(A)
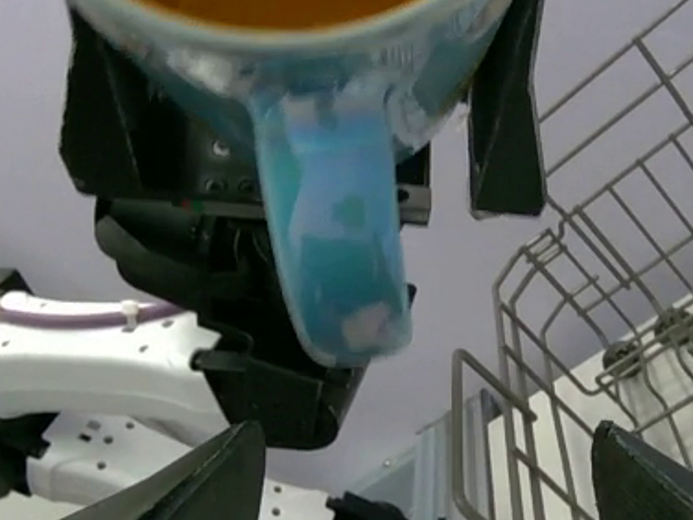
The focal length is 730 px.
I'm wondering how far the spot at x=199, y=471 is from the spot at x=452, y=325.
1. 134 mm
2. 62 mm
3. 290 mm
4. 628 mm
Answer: 4
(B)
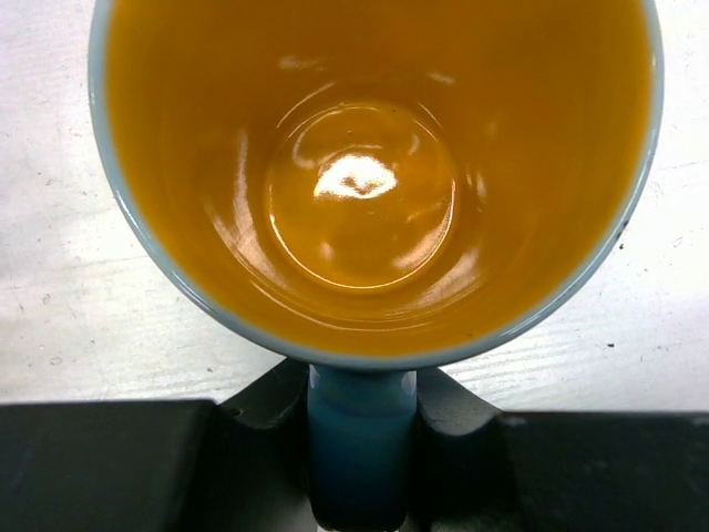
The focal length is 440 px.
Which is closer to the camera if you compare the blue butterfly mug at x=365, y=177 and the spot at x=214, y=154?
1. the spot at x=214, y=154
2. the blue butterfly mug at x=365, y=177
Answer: 1
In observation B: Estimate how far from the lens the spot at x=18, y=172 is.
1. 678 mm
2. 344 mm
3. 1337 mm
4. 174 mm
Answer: 4
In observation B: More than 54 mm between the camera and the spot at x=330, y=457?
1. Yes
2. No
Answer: 1
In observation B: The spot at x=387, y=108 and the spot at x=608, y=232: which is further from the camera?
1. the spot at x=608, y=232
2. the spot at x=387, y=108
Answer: 2
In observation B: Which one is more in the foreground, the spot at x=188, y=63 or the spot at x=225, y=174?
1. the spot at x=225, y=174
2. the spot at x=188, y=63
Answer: 2
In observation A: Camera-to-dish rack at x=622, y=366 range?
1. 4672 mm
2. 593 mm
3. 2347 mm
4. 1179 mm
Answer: 2
